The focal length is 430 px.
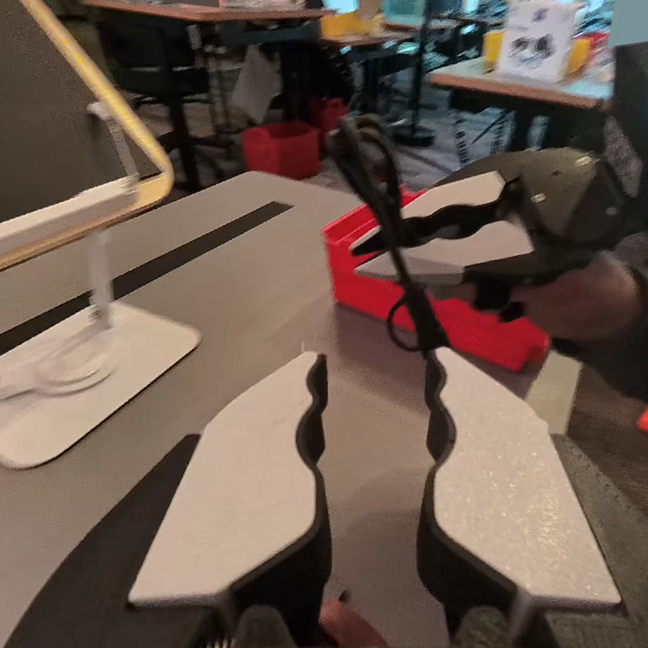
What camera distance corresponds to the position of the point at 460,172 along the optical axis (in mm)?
277

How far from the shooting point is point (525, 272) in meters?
0.235

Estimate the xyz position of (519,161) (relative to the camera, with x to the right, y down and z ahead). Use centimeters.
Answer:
(12.4, -9.9, 27.3)

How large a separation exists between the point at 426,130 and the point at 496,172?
4152 millimetres

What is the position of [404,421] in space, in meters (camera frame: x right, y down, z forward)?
(0.084, 0.103, 0.423)

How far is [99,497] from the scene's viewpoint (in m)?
0.366

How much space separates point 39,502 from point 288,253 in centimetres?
47.6

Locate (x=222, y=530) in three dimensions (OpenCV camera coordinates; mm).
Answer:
(-17, 35, 69)

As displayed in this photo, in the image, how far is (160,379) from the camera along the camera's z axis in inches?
19.08

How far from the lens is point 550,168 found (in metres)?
0.261

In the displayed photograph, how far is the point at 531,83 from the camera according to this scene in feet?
5.402

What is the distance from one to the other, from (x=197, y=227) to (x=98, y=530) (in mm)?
773

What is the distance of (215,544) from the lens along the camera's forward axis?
0.220 ft

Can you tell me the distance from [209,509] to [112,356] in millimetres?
481

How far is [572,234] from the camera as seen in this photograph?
236 millimetres

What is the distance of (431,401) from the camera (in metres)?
0.116
